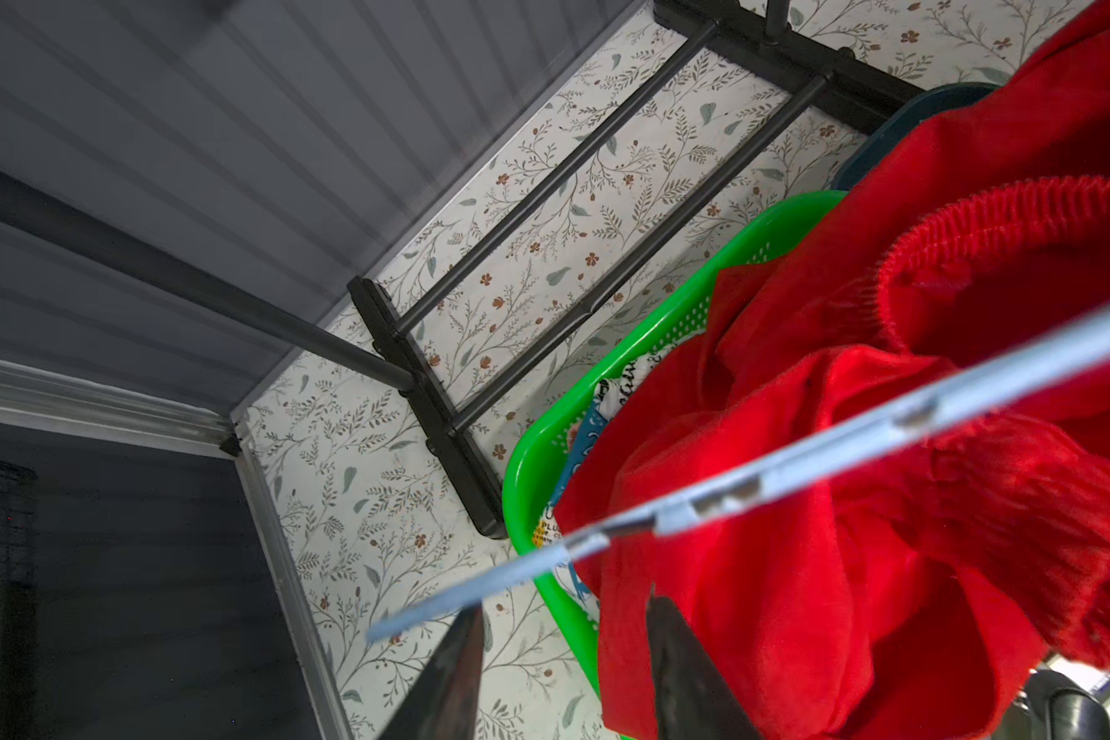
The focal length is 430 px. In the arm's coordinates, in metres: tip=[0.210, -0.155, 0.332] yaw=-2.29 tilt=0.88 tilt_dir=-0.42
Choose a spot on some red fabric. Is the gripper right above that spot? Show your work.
Red fabric: at (874, 604)
Spot straight below the gripper: (685, 566)
Error right in the image ≈ 0.090 m
Error up in the image ≈ -0.007 m
Image right, in the arm's axes = (cos(yaw), sin(yaw)) = (cos(-2.29), sin(-2.29)) = (-0.659, -0.752)
Image up, in the arm's axes = (-sin(yaw), cos(yaw)) = (0.752, -0.659)
Move = error right · image right + error up · image up = 0.090 · (-0.659, -0.752) + (-0.007) · (0.752, -0.659) = (-0.065, -0.063) m
Goal = tip + move = (0.210, -0.155) + (-0.065, -0.063) = (0.145, -0.218) m
Distance to move = √((-0.065)² + (-0.063)²) = 0.091 m
Lined up (within 0.02 m)? 0.091 ≥ 0.02, so no
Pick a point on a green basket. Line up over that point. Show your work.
Green basket: at (786, 222)
Spot straight below the gripper: (685, 566)
Error right in the image ≈ 0.113 m
Error up in the image ≈ 0.246 m
Image right, in the arm's axes = (cos(yaw), sin(yaw)) = (cos(-2.29), sin(-2.29)) = (-0.659, -0.752)
Image up, in the arm's axes = (-sin(yaw), cos(yaw)) = (0.752, -0.659)
Move = error right · image right + error up · image up = 0.113 · (-0.659, -0.752) + 0.246 · (0.752, -0.659) = (0.111, -0.247) m
Goal = tip + move = (0.210, -0.155) + (0.111, -0.247) = (0.321, -0.402) m
Distance to move = √(0.111² + (-0.247)²) = 0.271 m
Lined up before the move (within 0.02 m)? 0.271 ≥ 0.02, so no
